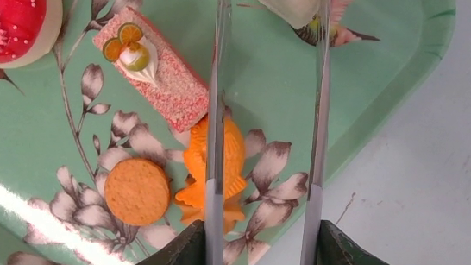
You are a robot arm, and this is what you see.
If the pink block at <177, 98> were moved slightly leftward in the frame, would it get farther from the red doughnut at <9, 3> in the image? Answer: no
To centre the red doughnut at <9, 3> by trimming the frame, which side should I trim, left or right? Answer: right
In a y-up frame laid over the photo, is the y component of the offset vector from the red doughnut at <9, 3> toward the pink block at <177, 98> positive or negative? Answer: negative
